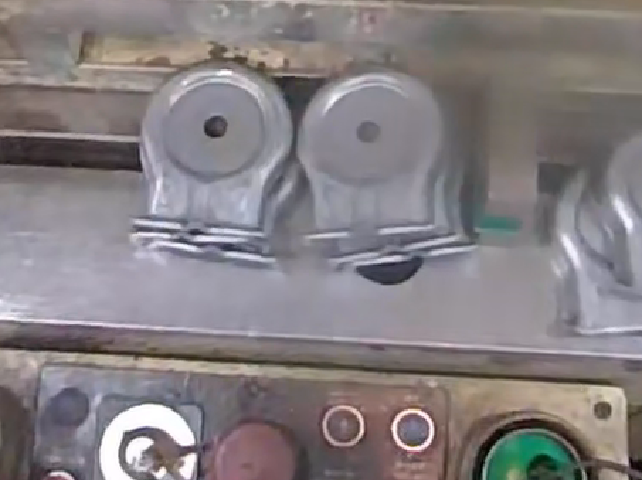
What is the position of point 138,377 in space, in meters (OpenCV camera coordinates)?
(-0.135, 0.101, 0.697)

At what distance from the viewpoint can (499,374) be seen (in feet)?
2.224

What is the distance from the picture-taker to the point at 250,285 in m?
0.665

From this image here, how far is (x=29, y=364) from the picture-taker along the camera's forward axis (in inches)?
27.47

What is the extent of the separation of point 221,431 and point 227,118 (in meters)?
0.222

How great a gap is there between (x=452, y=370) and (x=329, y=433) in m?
0.098

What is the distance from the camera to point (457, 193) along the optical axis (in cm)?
64.1

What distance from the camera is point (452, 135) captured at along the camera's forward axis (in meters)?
0.644

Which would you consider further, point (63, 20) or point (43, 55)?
point (43, 55)

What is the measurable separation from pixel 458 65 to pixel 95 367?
0.342m

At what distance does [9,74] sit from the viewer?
686mm

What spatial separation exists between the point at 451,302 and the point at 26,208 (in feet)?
1.003

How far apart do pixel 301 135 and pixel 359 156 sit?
0.139ft

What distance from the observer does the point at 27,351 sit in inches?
27.56

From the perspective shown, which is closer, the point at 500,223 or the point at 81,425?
the point at 500,223

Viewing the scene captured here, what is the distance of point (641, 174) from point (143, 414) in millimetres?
381

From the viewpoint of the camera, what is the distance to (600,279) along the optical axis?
620mm

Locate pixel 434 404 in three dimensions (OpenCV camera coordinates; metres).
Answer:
(0.081, 0.118, 0.688)

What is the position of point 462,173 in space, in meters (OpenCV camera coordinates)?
(0.095, -0.045, 0.642)

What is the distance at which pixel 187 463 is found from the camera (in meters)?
0.673

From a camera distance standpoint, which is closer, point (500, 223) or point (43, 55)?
point (500, 223)
